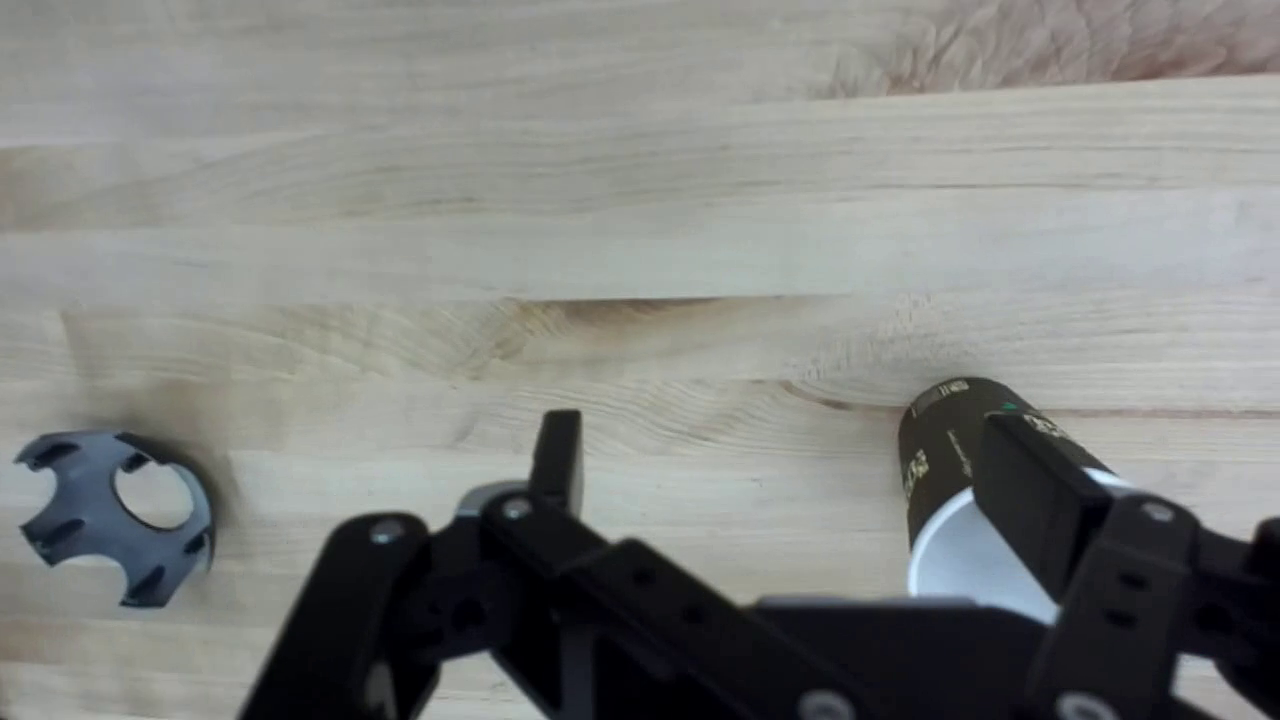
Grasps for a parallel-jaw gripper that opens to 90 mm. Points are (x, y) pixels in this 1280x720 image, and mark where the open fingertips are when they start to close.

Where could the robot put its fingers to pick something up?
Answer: [[125, 393], [178, 490]]

